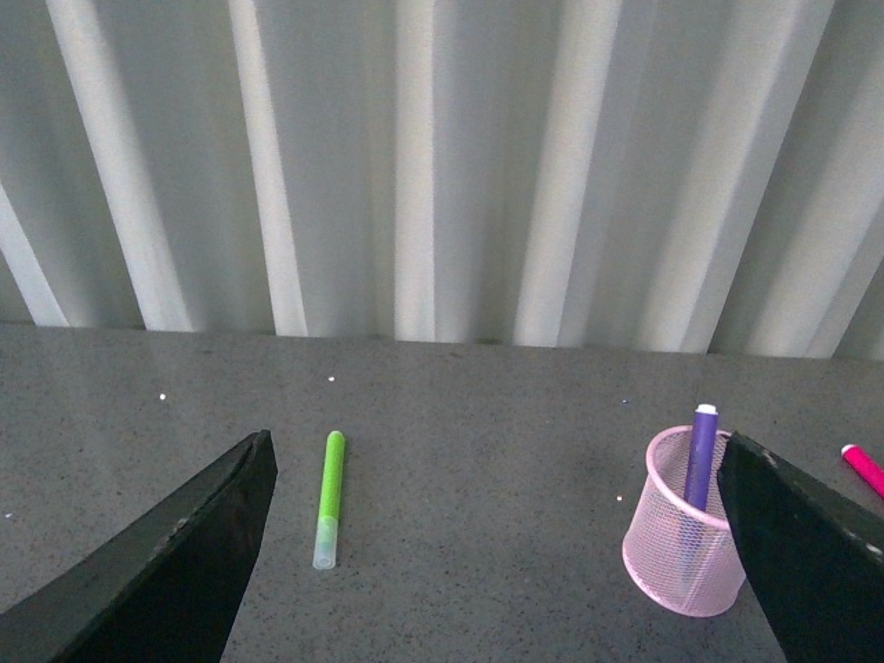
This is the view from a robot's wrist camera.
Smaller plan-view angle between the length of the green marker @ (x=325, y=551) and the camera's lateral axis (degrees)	85
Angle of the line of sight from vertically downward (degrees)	60
